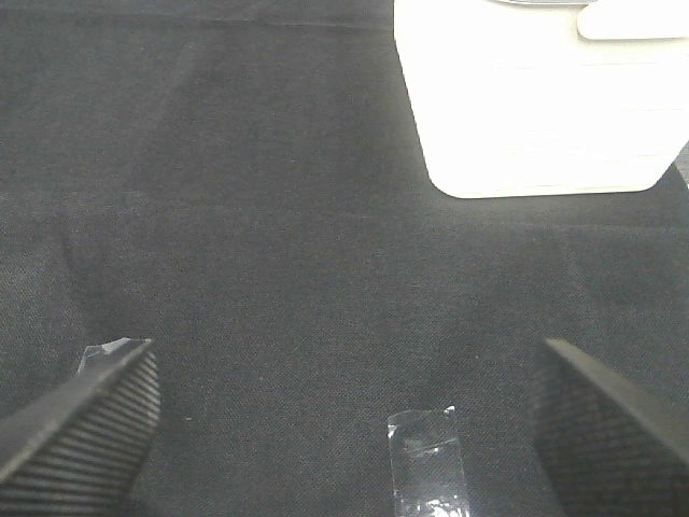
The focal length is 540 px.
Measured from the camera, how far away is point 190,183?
47.4 centimetres

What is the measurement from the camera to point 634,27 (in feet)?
1.113

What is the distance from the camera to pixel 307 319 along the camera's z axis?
39.2 centimetres

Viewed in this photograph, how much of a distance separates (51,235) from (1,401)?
0.452 feet

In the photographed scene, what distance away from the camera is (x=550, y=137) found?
417mm

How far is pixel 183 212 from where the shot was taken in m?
0.453

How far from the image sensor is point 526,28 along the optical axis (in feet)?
1.131

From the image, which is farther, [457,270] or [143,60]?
[143,60]

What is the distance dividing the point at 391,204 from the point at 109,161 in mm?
258

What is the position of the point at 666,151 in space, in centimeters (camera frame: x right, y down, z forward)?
(25.5, -7.0, 43.1)

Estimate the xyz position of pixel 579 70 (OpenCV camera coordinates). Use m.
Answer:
(0.160, -0.115, 0.370)

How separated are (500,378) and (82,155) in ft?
1.327

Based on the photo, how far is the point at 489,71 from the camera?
0.370 metres

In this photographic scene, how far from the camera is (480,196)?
467 mm

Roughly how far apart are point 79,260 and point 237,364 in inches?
6.25

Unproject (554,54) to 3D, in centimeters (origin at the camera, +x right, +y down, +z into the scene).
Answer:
(13.9, -12.3, 36.0)

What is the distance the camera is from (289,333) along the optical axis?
0.385 m

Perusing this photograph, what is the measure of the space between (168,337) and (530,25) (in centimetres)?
31.9

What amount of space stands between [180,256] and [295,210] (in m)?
0.100

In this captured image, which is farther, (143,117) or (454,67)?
(143,117)
